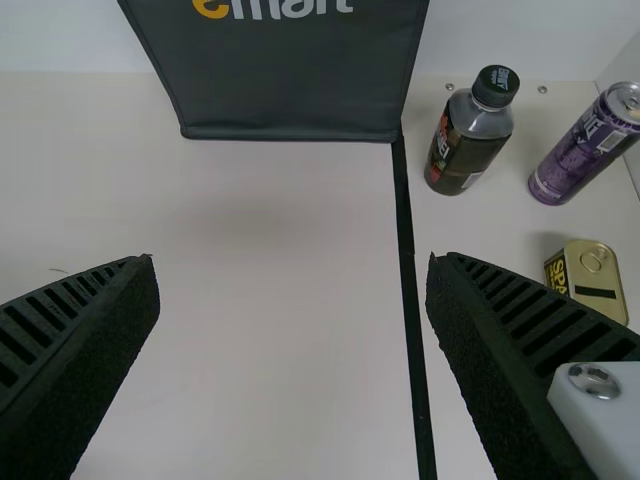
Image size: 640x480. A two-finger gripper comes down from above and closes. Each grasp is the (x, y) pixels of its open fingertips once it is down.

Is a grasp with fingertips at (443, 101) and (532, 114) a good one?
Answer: Yes

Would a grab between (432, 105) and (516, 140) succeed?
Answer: No

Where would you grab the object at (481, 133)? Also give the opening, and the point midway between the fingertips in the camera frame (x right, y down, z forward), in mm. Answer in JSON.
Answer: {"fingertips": [[444, 90], [525, 126]], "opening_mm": 87, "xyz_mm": [163, -132, 391]}

